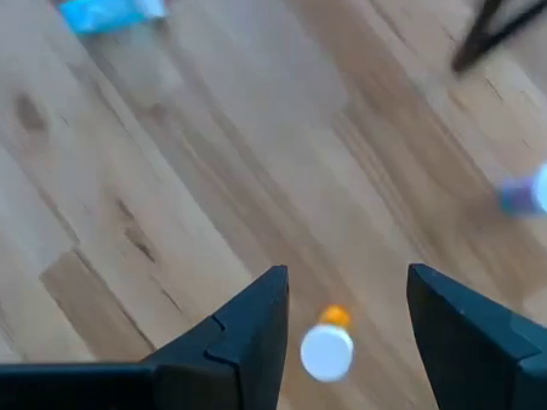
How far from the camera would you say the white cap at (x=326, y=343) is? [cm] 20 centimeters.
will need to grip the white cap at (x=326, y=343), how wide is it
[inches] 1 inch.
